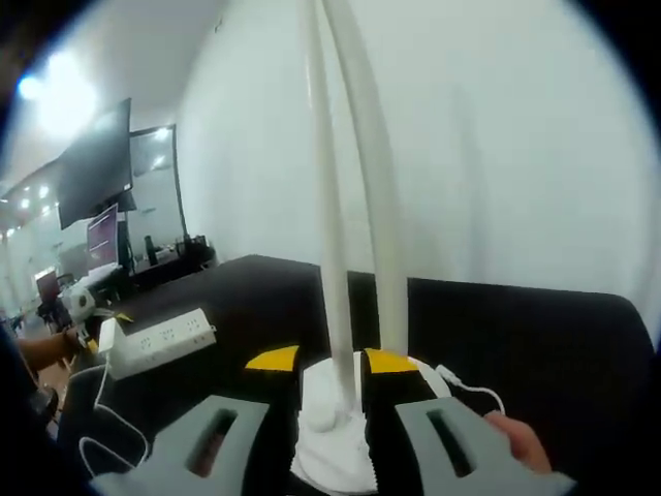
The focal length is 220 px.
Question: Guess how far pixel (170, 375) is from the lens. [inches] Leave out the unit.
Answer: 7.5

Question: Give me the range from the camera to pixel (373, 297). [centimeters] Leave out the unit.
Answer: 35.3

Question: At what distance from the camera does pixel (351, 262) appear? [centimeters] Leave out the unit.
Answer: 50.6

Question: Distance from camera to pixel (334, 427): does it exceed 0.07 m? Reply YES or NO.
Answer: YES.

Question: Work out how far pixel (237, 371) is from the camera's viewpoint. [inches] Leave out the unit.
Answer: 8.3

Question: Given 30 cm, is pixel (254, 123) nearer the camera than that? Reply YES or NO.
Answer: NO.

